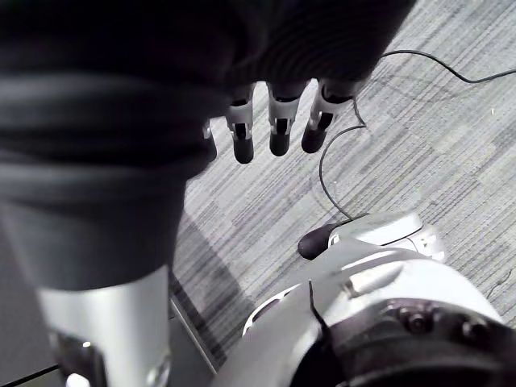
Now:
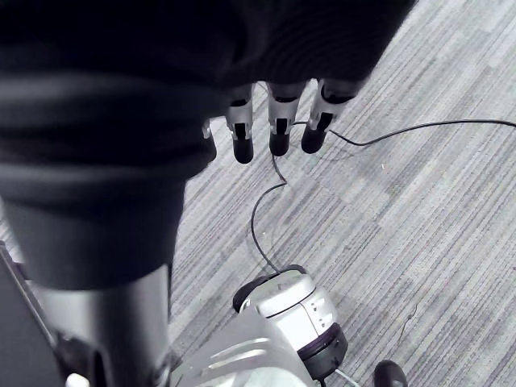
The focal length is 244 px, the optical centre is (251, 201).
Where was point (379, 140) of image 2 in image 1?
[491, 79]
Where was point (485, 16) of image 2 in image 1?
out of view
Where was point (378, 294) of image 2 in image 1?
[465, 256]
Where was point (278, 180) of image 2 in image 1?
[356, 123]
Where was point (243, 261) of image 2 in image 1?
[310, 209]
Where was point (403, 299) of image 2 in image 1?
[495, 263]
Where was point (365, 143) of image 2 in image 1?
[475, 81]
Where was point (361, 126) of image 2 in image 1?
[470, 60]
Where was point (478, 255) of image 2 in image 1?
out of view
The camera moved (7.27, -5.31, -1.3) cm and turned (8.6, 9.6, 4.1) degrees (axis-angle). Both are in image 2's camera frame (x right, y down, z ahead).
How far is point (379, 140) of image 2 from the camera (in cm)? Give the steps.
Match in image 1: (491, 79)
Lens distortion: too large to triangulate
Estimated depth ~ 67.0 cm
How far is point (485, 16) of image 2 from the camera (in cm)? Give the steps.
Match in image 1: out of view, so can't triangulate
Estimated depth ~ 70.9 cm
